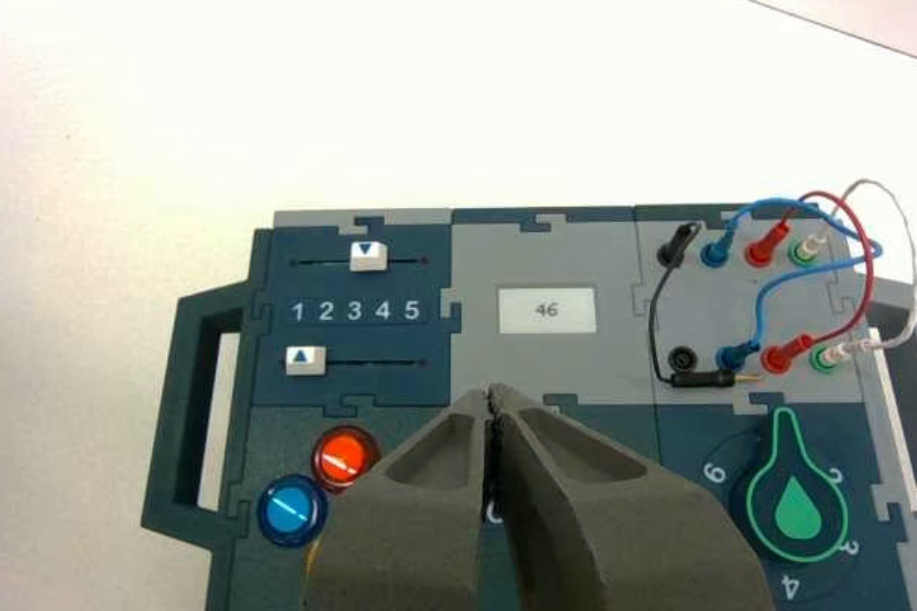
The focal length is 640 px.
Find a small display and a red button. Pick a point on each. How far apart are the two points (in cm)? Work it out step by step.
Small display: at (548, 311), depth ~ 33.0 cm
Red button: at (346, 456), depth ~ 29.9 cm
Difference in the image plane ~ 11.9 cm
Depth difference = 33.0 - 29.9 = 3.1 cm
Total distance = sqrt(difference in the image plane**2 + depth difference**2) = sqrt(11.9**2 + 3.1**2) = 12.3 cm
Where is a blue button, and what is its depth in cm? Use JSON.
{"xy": [290, 512], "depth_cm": 29.1}
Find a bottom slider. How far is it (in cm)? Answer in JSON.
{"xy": [303, 362], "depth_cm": 31.2}
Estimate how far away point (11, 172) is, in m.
0.483
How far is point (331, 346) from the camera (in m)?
0.328
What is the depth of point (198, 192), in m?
0.468
